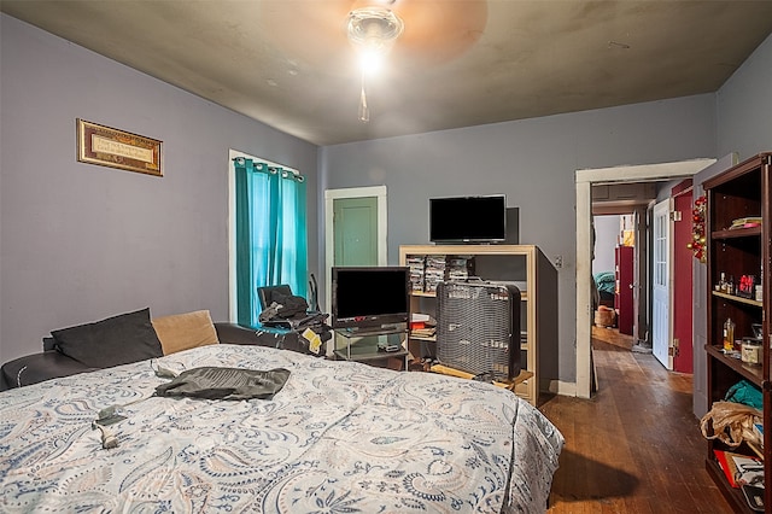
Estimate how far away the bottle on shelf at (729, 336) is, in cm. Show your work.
Edges: (729, 318), (728, 351)
Real size ≈ 19.3 cm
Size in the image = √((729 - 728)² + (351 - 318)²) = 33 px
Focal length ≈ 410 px
Depth = focal length · real size / size in the image = 410 · 19.3 / 33 = 239.8 cm
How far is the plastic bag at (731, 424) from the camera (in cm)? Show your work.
Edges: (699, 423), (762, 423)
Real size ≈ 33.0 cm
Size in the image = 762 - 699 = 63 px
Depth = focal length · real size / size in the image = 410 · 33.0 / 63 = 214.8 cm
